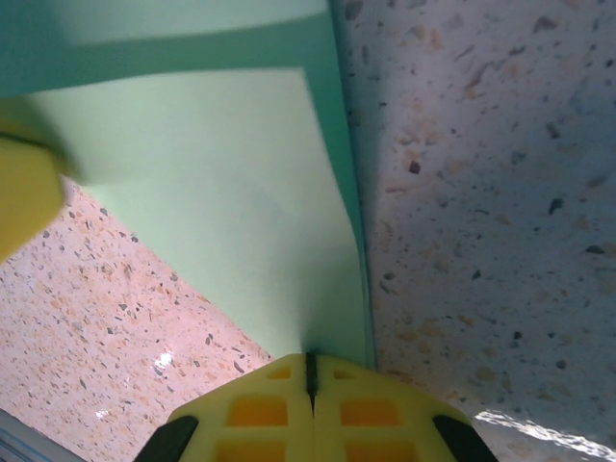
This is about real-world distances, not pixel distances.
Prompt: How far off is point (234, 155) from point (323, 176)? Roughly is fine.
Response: 2 cm

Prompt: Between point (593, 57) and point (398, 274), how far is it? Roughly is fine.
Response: 4 cm

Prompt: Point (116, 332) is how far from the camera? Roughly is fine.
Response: 13 cm

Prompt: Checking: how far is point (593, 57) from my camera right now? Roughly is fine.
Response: 5 cm

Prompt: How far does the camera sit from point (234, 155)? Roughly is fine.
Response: 8 cm

